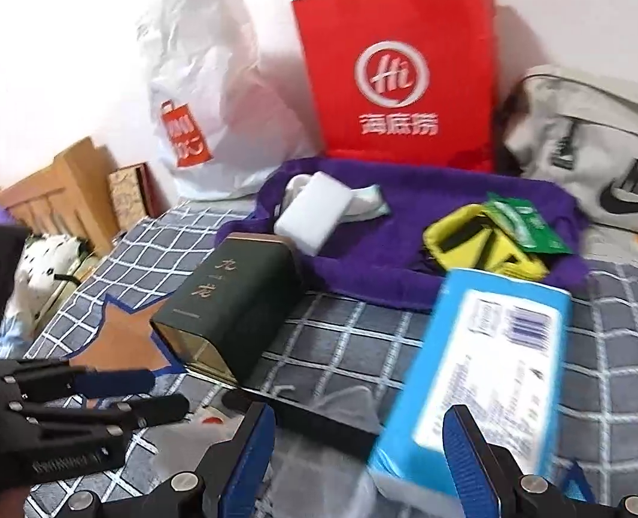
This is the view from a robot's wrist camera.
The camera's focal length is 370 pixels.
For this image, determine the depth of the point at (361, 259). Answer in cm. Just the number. 36.5
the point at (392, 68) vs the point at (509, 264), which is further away point at (392, 68)
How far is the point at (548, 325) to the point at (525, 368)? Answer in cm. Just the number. 3.8
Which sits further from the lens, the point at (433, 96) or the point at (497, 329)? point at (433, 96)
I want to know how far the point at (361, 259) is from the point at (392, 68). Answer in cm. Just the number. 23.3
